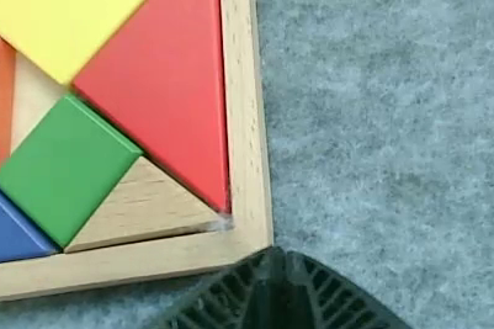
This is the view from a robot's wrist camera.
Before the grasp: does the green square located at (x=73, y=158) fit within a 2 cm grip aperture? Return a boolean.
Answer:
false
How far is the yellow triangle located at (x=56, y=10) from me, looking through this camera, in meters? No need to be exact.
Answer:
0.18 m
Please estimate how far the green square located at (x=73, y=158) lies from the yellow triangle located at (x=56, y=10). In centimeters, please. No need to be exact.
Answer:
5 cm
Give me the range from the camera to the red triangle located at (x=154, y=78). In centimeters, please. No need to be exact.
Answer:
16 cm
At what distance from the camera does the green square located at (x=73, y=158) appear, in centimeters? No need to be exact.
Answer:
16 cm
